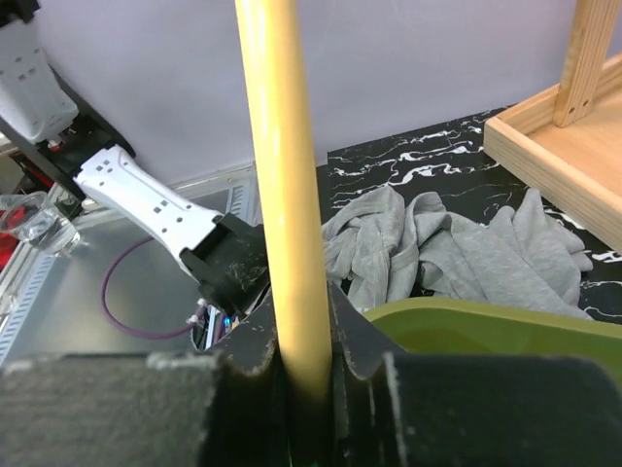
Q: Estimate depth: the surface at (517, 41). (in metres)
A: 0.524
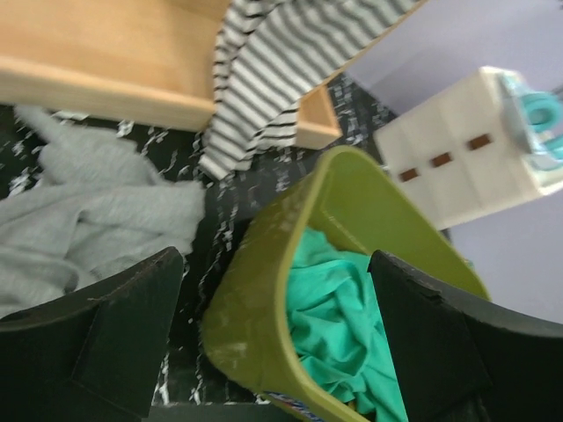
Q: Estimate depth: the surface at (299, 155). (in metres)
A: 0.604
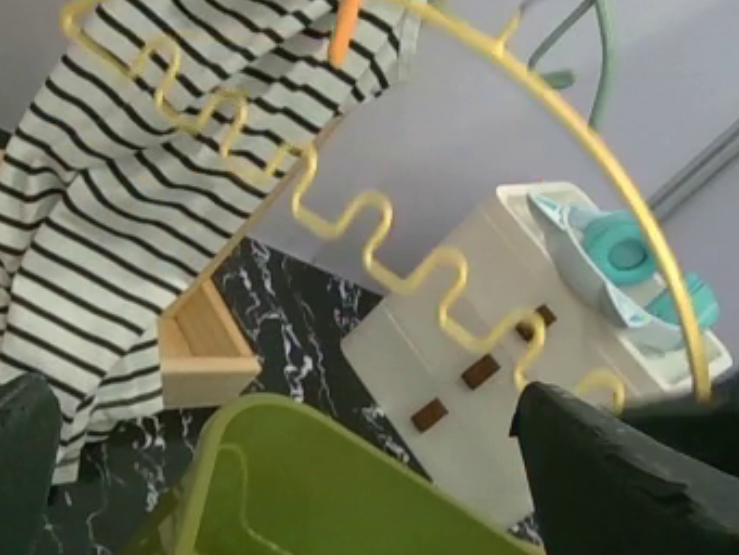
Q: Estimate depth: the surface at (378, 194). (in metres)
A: 1.021
